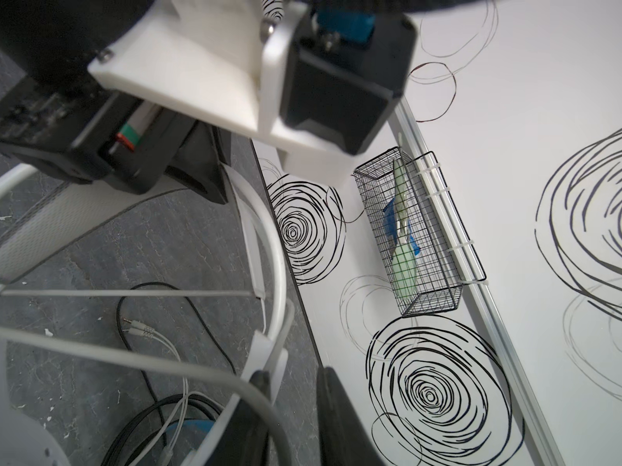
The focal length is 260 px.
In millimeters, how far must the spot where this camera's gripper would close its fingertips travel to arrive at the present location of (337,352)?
689

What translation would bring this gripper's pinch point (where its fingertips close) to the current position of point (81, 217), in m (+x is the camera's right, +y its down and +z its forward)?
(-0.115, -0.058, 0.036)

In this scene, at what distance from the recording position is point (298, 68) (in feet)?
0.223

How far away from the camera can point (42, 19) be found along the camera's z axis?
72 mm

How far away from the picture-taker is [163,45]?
80 mm

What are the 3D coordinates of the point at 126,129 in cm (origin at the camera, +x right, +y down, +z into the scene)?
(-6.3, -3.3, 8.5)

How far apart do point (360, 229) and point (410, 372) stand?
1.122 feet

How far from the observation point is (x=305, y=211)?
2.526 feet

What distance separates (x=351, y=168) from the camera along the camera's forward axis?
9.0 cm

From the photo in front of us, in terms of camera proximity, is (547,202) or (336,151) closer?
(336,151)

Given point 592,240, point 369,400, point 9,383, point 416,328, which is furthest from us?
point 369,400

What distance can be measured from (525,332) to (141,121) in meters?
0.672

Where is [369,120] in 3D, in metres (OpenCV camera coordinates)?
(0.016, -0.030, 0.075)

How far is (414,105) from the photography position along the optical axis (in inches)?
24.06

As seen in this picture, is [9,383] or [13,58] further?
[9,383]

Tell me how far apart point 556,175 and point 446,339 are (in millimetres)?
360

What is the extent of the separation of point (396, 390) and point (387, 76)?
732mm

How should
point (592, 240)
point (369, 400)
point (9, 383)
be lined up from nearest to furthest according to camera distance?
point (9, 383) < point (592, 240) < point (369, 400)

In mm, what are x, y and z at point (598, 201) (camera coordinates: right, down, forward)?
(476, -50, 470)

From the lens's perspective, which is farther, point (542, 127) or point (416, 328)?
point (416, 328)

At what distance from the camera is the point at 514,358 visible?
20.19 inches

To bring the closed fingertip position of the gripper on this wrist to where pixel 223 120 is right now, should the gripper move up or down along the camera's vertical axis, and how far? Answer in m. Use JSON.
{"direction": "up", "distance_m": 0.083}

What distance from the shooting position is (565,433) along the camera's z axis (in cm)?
50.4

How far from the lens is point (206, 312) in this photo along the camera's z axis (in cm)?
48.4

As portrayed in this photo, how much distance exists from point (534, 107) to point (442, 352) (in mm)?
488

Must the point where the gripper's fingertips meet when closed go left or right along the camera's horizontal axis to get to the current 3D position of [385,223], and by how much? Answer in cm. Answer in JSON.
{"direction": "right", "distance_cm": 15.8}
